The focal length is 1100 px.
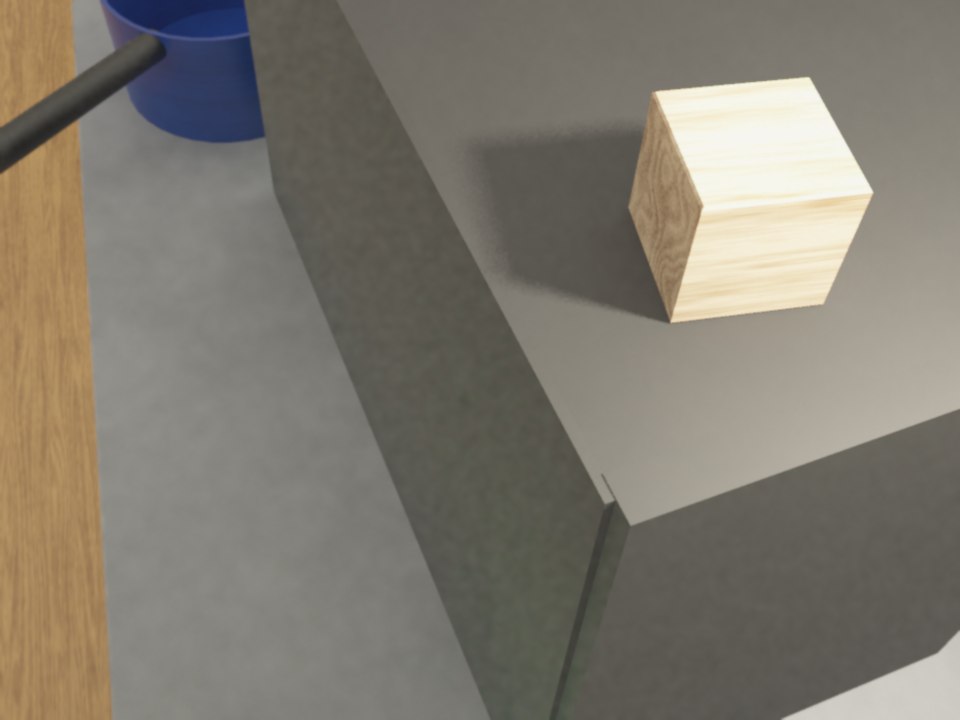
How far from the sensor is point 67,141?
2.07 m

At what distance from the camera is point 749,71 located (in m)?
0.43

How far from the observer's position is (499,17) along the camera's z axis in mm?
440

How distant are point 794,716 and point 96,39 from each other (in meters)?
0.73

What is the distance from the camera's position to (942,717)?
1.933 ft

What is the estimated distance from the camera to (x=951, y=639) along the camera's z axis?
2.021ft

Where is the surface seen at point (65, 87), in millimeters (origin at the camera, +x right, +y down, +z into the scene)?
(-263, -173, 699)

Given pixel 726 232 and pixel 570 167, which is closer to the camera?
pixel 726 232

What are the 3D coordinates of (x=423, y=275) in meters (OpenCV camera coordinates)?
(-0.022, -0.033, 0.436)

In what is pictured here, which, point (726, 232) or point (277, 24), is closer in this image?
point (726, 232)

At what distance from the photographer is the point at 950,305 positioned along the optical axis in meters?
0.36

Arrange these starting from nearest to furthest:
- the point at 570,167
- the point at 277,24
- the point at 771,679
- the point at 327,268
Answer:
1. the point at 570,167
2. the point at 771,679
3. the point at 277,24
4. the point at 327,268

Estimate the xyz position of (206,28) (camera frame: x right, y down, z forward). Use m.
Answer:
(-0.226, -0.274, 0.911)

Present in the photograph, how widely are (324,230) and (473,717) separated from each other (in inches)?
11.11

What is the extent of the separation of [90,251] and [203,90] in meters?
0.14

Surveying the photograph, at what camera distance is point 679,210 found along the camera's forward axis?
1.072ft

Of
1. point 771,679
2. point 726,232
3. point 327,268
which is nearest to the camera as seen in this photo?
point 726,232

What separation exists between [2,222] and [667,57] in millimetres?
1772

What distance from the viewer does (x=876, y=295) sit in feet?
1.18

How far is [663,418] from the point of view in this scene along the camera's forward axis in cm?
32.7

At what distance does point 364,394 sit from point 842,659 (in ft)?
1.01

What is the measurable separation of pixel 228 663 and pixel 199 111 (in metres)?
0.41

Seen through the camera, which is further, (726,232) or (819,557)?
(819,557)
